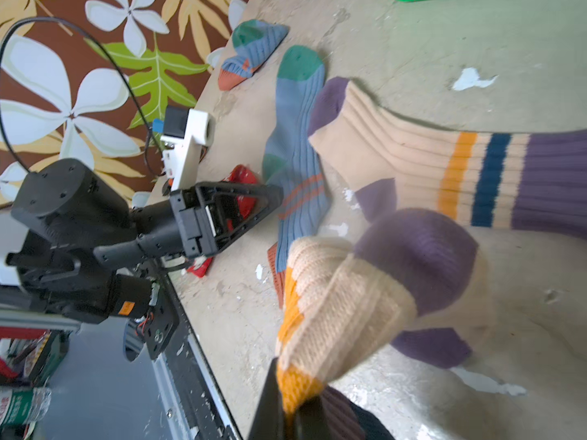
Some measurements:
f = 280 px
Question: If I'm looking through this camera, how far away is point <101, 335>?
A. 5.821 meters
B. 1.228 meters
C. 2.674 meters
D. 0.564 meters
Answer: D.

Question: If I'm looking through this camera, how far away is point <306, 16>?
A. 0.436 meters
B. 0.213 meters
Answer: A.

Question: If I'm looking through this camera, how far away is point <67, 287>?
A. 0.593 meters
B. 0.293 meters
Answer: B.

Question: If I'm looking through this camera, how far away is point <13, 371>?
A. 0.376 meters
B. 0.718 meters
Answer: B.

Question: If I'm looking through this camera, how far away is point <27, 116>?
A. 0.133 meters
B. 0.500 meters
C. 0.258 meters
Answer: B.

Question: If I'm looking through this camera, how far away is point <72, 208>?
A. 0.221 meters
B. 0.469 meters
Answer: A.

